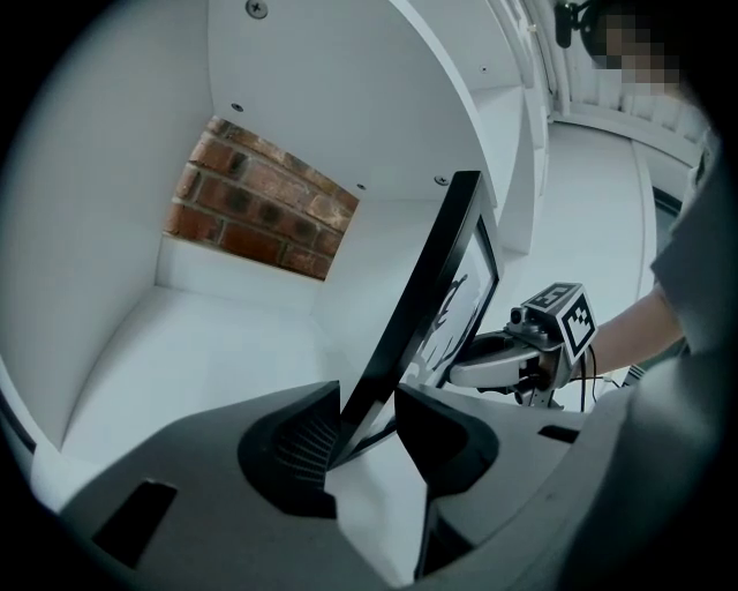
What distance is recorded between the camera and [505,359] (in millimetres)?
140

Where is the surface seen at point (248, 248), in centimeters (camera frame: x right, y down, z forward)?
(-24.4, -9.4, 30.8)

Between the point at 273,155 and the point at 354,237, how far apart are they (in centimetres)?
24.1

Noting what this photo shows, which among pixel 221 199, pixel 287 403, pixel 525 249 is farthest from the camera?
pixel 525 249

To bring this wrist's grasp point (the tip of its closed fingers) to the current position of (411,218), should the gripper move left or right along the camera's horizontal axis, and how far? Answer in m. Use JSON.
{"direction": "right", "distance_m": 0.050}

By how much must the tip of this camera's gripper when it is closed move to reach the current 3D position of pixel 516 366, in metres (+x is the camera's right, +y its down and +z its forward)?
(0.137, 0.017, 0.024)

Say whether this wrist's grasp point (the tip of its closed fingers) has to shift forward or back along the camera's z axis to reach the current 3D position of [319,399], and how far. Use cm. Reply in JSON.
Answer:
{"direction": "back", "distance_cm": 4.1}

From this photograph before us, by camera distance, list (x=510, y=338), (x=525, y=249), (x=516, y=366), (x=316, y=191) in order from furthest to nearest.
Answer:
(x=525, y=249) → (x=316, y=191) → (x=510, y=338) → (x=516, y=366)

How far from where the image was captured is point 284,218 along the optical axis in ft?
1.108

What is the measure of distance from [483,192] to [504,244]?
2.332 ft

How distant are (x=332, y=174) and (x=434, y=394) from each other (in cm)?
29.9

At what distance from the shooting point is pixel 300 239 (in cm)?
37.8

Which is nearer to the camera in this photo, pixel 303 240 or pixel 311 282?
pixel 311 282

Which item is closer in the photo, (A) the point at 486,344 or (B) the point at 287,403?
(B) the point at 287,403

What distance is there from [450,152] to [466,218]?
0.076m

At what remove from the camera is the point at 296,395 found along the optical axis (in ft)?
0.227

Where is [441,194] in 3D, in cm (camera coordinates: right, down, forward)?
(8.4, -11.6, 17.6)

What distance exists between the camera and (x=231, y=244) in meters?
0.283

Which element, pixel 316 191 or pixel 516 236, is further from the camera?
pixel 516 236

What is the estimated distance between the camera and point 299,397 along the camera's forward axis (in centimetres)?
6.7

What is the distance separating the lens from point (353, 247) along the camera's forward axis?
0.289 metres

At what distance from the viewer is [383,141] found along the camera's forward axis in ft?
0.407

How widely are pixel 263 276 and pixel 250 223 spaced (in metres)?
0.129

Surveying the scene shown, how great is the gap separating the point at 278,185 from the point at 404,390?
0.408 meters

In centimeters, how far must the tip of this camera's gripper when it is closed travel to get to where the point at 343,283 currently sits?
20.3

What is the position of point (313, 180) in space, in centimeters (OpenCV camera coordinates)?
(-12.6, -26.0, 34.4)

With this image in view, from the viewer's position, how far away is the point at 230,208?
0.258 m
